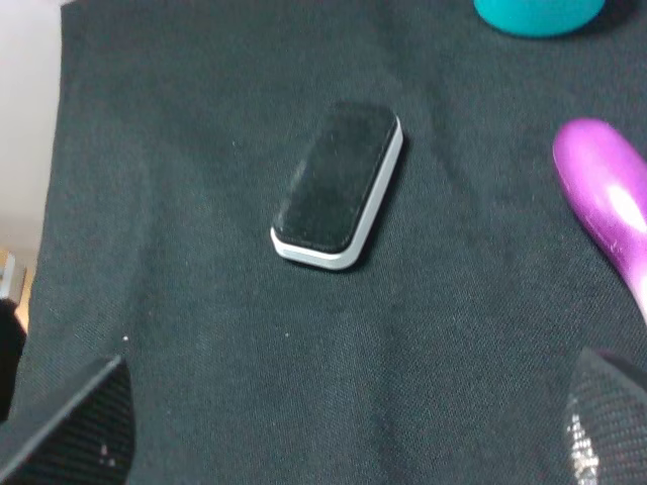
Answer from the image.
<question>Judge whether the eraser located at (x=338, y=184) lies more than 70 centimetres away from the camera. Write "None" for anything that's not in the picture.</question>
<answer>Nope</answer>
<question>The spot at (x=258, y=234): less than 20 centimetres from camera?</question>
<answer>Nope</answer>
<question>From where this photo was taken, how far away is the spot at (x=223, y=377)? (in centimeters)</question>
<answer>38.5 centimetres</answer>
